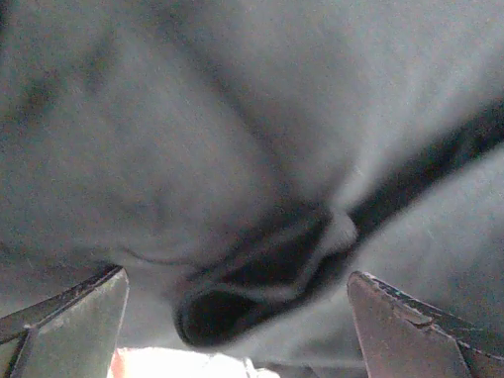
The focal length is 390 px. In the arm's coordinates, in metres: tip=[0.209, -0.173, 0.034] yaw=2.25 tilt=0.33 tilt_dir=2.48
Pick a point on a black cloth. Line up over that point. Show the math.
Black cloth: at (245, 147)
Going straight down, the gripper lands at: (235, 275)
Error right in the picture ≈ 0.007 m
Error up in the picture ≈ 0.051 m
Picture right, in the arm's axes = (cos(yaw), sin(yaw)) = (cos(2.25), sin(2.25)) = (-0.628, 0.778)
Picture up, in the arm's axes = (-sin(yaw), cos(yaw)) = (-0.778, -0.628)
Move = error right × picture right + error up × picture up = 0.007 × (-0.628, 0.778) + 0.051 × (-0.778, -0.628) = (-0.044, -0.027) m
New position = tip + move = (0.209, -0.173) + (-0.044, -0.027) = (0.165, -0.200) m
Length of the move = √((-0.044)² + (-0.027)²) = 0.052 m
Lined up before moving (within 0.02 m)? 0.052 ≥ 0.02, so no
